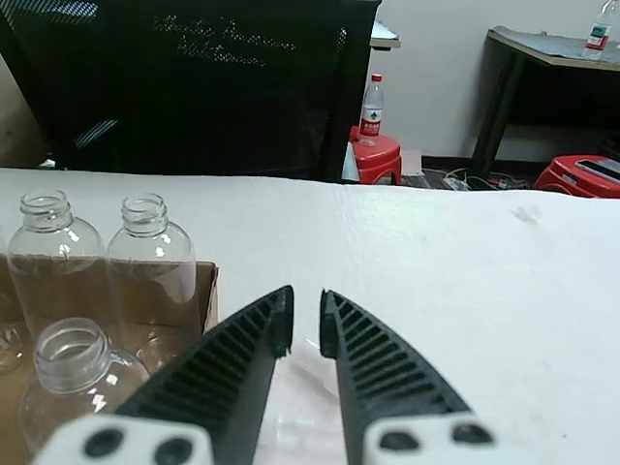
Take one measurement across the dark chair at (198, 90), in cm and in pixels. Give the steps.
Actual span ≈ 45.7 cm
Opposite edges: (20, 90), (362, 90)
Span in pixels = 362 - 20 = 342 px
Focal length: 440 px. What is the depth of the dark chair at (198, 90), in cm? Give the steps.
Distance = focal length * actual span / span in pixels = 440 * 45.7 / 342 = 58.8 cm
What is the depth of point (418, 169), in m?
2.283
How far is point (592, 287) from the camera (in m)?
0.390
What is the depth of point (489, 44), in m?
2.061
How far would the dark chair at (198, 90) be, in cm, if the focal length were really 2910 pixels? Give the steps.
Distance = focal length * actual span / span in pixels = 2910 * 45.7 / 342 = 388.9 cm
